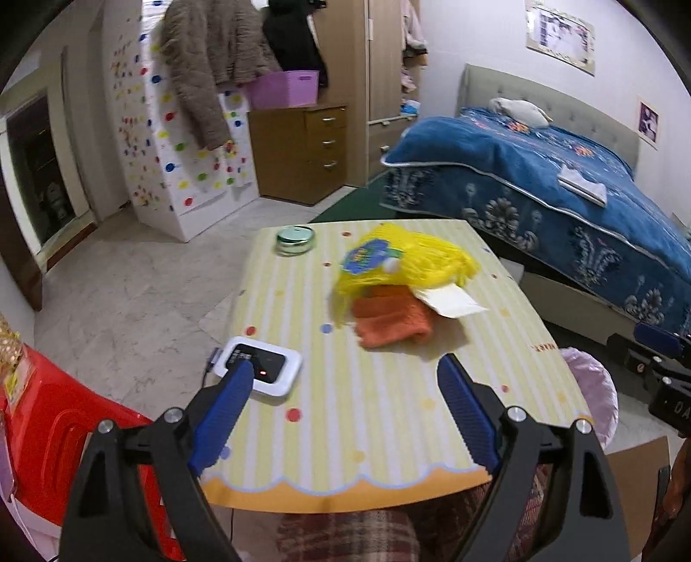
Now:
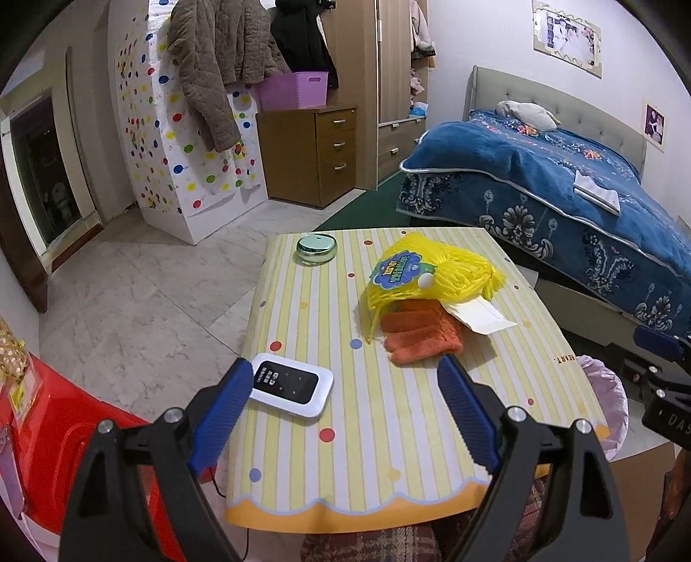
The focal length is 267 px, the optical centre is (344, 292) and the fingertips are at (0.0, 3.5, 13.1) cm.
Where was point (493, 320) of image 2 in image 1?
[465, 306]
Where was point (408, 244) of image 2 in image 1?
[381, 233]
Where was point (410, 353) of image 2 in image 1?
[379, 337]
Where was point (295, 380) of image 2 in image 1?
[264, 361]
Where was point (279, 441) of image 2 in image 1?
[249, 420]
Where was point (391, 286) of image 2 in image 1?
[360, 272]
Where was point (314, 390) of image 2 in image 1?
[281, 370]
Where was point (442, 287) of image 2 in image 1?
[407, 271]
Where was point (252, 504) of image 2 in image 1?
[221, 481]
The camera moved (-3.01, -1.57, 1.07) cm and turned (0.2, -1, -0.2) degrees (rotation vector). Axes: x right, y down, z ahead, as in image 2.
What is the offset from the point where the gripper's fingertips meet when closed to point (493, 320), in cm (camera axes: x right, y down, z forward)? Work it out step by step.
Match in image 1: (465, 306)
Lens distortion: too large to triangulate
Estimated depth ≈ 28.3 cm
Right of the camera ≈ 17.9 cm
Down from the camera ≈ 3.4 cm
From the fingertips = (right, down, depth) − fingertips = (17.9, 3.4, 28.3) − (0.0, 3.5, 13.1) = (17.9, -0.1, 15.2) cm
Would the fingertips close on that exact spot? no
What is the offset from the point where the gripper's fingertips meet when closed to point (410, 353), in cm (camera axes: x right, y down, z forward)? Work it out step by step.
Match in image 1: (379, 337)
Lens distortion: too large to triangulate
Estimated depth ≈ 29.0 cm
Right of the camera ≈ 7.5 cm
Down from the camera ≈ 6.9 cm
From the fingertips = (right, down, depth) − fingertips = (7.5, 6.9, 29.0) − (0.0, 3.5, 13.1) = (7.5, 3.4, 15.9) cm
Would the fingertips close on that exact spot? no
